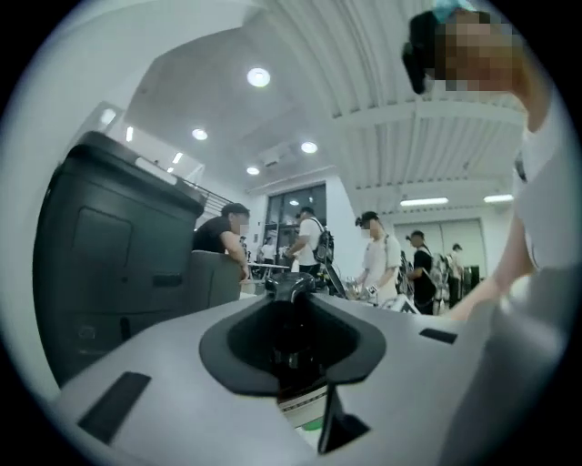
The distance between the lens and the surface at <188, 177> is 4.57 m.
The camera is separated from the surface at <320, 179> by 5.41 m.
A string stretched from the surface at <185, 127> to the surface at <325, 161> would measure 5.27 m.
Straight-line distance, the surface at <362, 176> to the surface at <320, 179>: 3.11 m.
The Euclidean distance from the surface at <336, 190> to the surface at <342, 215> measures 1.02 m.
